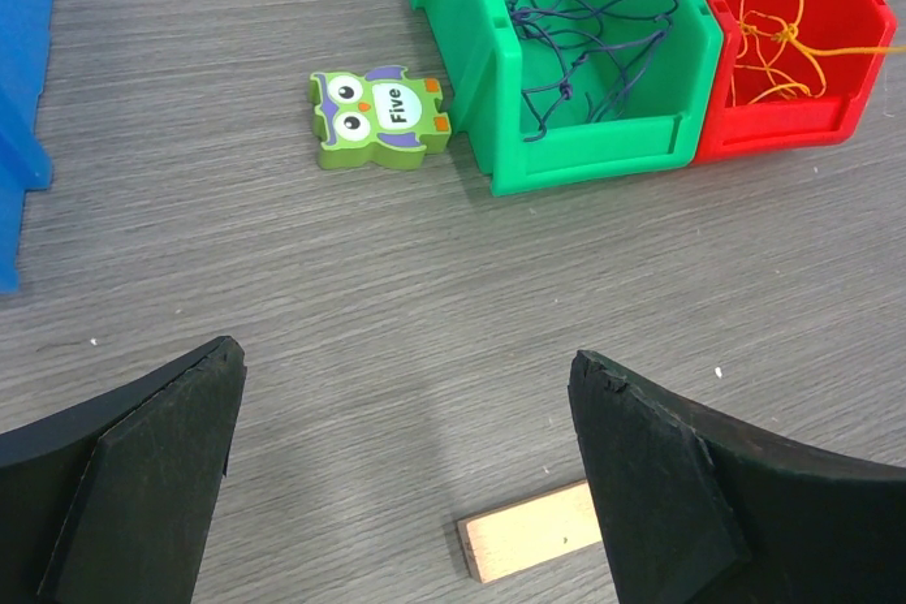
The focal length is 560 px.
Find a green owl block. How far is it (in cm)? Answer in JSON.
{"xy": [380, 121], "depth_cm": 28.8}
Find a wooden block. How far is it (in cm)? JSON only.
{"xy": [533, 531], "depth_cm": 23.6}
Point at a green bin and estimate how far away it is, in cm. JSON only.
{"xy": [637, 142], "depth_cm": 29.1}
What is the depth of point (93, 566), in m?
0.080
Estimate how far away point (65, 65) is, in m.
0.284
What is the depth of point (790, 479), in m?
0.063
